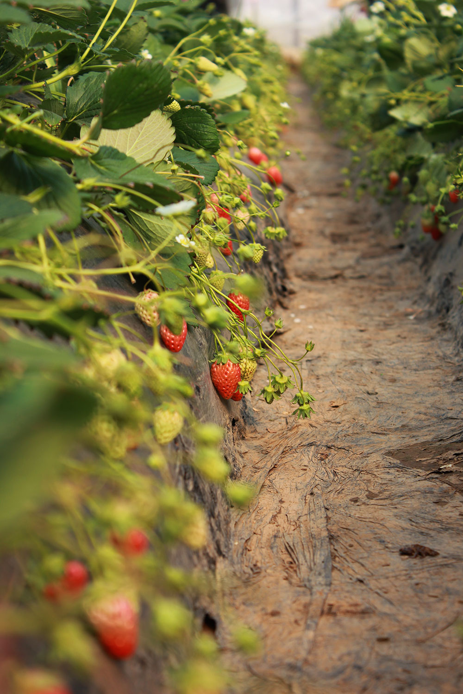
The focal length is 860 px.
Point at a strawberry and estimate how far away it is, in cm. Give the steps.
Pixel: (116, 625)
Endpoints: (107, 597), (126, 657)
Apparent size = √((126 - 107)² + (657 - 597)²) = 63 px
Actual size ≈ 3.9 cm
Depth = focal length × actual size / apparent size = 860 × 3.9 / 63 = 53.2 cm
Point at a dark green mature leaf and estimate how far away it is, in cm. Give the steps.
Pixel: (40, 35)
Endpoints: (8, 35), (80, 37)
Apparent size = √((80 - 8)² + (37 - 35)²) = 72 px
Actual size ≈ 6.3 cm
Depth = focal length × actual size / apparent size = 860 × 6.3 / 72 = 75.2 cm
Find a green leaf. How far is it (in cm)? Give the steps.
Pixel: (143, 139)
Endpoints: (98, 143), (174, 135)
Apparent size = √((174 - 98)² + (143 - 135)²) = 76 px
Actual size ≈ 7.0 cm
Depth = focal length × actual size / apparent size = 860 × 7.0 / 76 = 79.2 cm
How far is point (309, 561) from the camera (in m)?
0.73
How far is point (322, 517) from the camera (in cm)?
79.1
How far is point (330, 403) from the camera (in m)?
1.00
